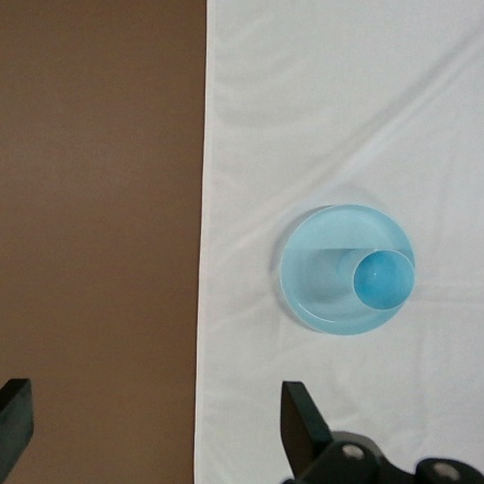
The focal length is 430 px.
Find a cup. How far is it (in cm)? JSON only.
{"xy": [385, 278], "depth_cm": 54.6}
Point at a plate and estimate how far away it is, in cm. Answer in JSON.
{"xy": [318, 290], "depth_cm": 60.0}
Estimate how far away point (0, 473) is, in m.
0.126
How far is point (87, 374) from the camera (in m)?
0.636
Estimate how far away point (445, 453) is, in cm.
62.4
